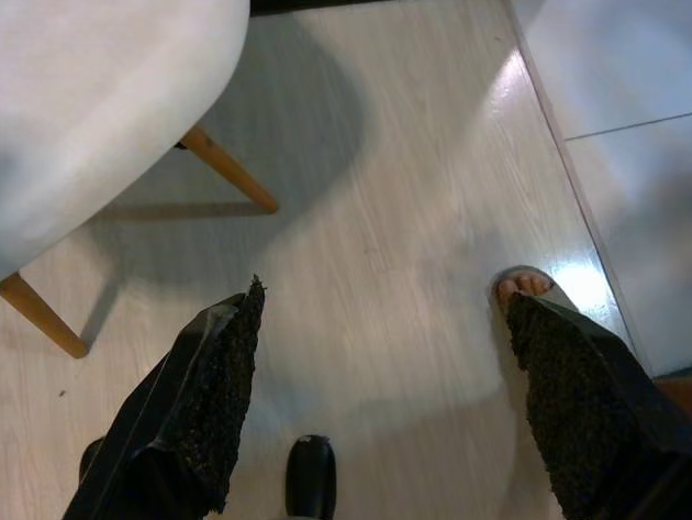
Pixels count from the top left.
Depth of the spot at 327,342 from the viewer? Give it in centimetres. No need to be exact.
approximately 64 centimetres

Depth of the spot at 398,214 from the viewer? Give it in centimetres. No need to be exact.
approximately 70 centimetres

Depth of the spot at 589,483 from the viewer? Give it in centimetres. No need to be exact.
approximately 8 centimetres

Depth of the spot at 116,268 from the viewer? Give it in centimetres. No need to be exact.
approximately 64 centimetres

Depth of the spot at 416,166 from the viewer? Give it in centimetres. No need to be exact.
approximately 72 centimetres

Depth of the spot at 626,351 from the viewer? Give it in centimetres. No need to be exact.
approximately 8 centimetres

